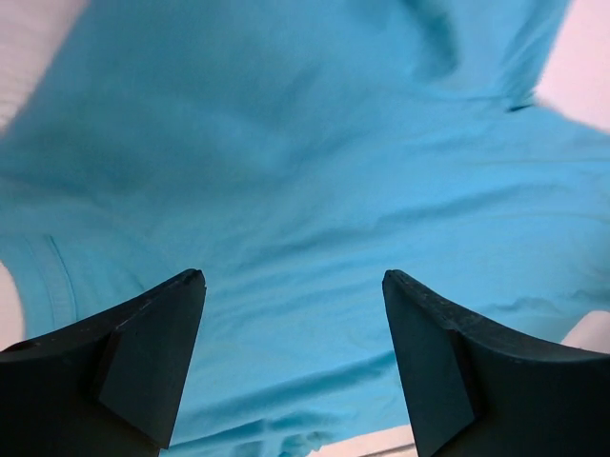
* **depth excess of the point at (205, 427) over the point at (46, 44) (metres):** 0.170
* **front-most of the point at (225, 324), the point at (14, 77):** point at (14, 77)
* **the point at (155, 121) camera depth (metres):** 0.160
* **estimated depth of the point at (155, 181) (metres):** 0.175
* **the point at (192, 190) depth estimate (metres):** 0.185
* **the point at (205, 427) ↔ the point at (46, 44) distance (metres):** 0.282
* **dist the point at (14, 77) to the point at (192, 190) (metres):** 0.079
